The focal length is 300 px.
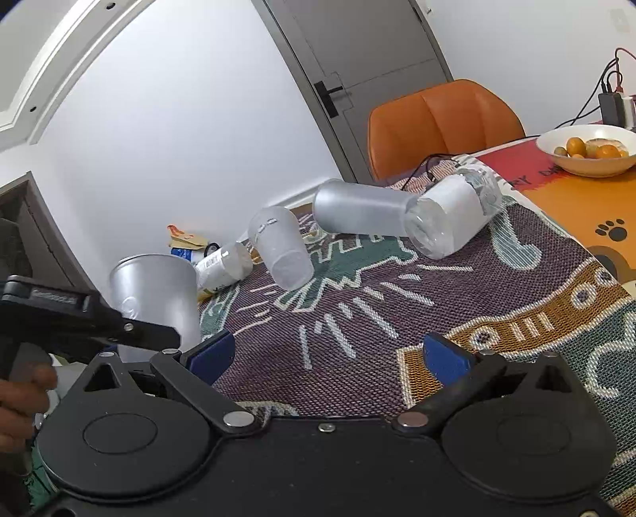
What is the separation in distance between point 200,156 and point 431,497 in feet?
6.610

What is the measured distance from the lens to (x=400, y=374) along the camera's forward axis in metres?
0.195

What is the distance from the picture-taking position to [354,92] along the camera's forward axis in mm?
1504

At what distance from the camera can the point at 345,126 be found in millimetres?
1609

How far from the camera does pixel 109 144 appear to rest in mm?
1627

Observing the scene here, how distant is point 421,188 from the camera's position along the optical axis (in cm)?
46.3

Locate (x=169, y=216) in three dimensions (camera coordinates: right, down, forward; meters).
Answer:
(-1.137, -0.342, 1.922)

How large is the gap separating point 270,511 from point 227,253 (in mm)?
438

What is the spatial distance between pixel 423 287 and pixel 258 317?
20.5 cm

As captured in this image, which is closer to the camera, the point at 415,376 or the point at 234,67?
the point at 415,376

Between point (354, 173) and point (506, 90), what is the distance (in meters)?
1.025

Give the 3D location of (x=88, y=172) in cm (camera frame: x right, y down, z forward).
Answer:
(-190.3, -72.3, 171.4)

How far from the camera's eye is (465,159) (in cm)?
49.4

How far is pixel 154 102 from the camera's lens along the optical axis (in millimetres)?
1519

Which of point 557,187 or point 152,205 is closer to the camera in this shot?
point 557,187

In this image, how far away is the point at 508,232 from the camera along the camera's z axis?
0.259 m

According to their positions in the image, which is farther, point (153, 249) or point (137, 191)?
point (153, 249)
